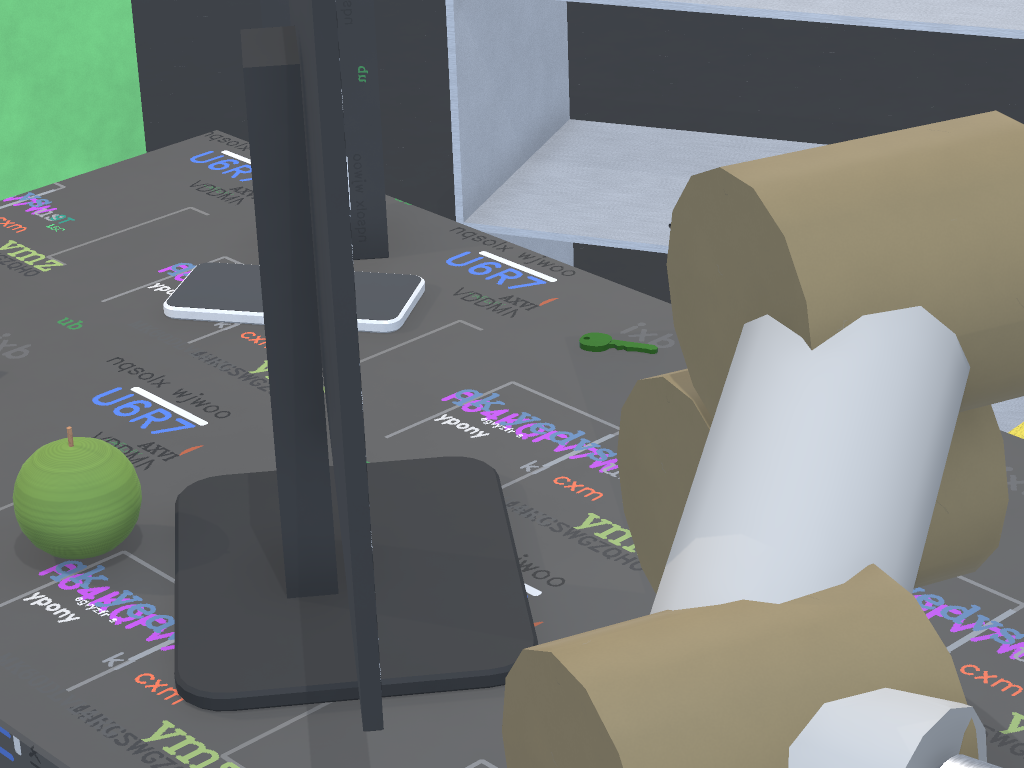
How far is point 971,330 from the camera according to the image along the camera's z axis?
3.066 ft

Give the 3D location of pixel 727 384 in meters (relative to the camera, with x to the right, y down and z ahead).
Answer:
(0.077, 0.000, 0.933)

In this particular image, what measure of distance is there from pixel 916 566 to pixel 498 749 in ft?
1.057

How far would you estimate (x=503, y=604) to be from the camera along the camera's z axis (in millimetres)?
1257

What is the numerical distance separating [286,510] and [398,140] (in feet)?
7.954

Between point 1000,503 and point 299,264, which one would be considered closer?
point 1000,503

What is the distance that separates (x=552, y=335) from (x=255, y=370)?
0.582ft

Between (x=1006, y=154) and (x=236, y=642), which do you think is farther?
(x=236, y=642)

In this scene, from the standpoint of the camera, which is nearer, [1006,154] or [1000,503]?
[1006,154]

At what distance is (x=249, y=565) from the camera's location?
1.299 meters

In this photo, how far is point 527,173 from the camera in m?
2.790

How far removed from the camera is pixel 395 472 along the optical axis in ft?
4.539

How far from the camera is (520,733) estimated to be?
86.6 centimetres

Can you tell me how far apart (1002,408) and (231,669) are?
1.731 meters

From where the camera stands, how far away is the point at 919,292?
0.923m

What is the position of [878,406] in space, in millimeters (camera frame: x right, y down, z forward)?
(126, 8, 897)

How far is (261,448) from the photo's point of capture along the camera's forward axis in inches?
56.54
